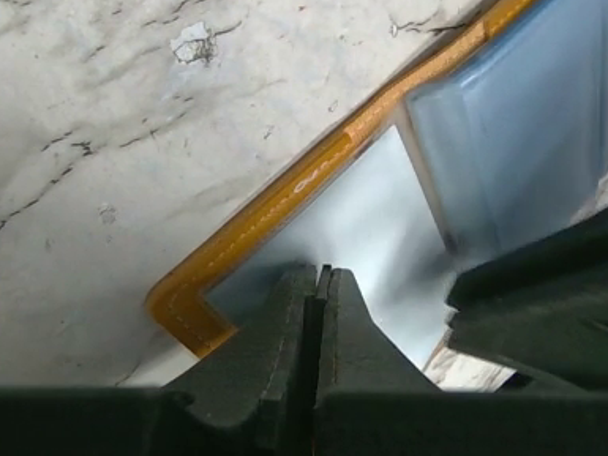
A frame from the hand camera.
What is the Euclidean distance between the spot at 444,207 and the spot at 220,287, in cm? Roughly is fine. Use a full sentence.

The real-world distance between the spot at 444,207 and the spot at 220,287 is approximately 7 cm.

Judge whether the spot at 123,235 lies more than 8 cm away from the camera. Write 1 for yes and 0 for no.

1

The spot at 220,287 vs the spot at 532,415: is the first one nearer the camera? Write 1 for yes and 0 for no.

0

Is the spot at 351,44 nearer the camera than the spot at 444,207, or is it the reverse? Use a full sentence.

Weighing the spot at 351,44 against the spot at 444,207 for camera distance, the nearer is the spot at 351,44.

